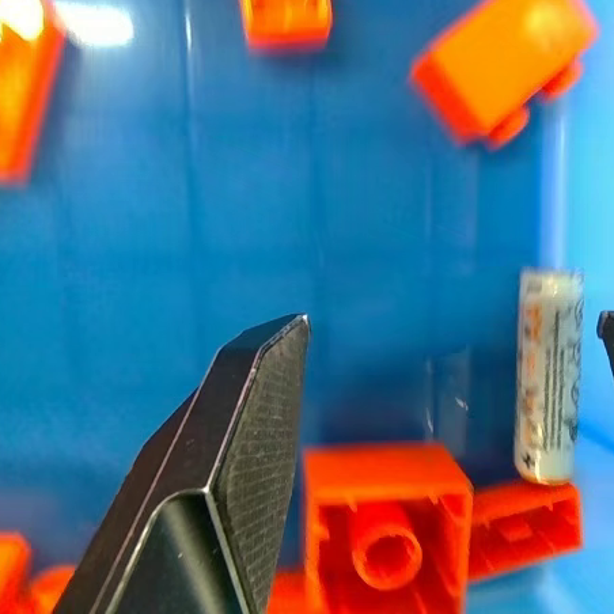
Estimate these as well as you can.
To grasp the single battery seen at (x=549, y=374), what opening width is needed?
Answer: The single battery seen at (x=549, y=374) has a width of 0.014 m.
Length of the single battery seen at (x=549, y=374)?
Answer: The physical length of the single battery seen at (x=549, y=374) comes to roughly 0.049 m.
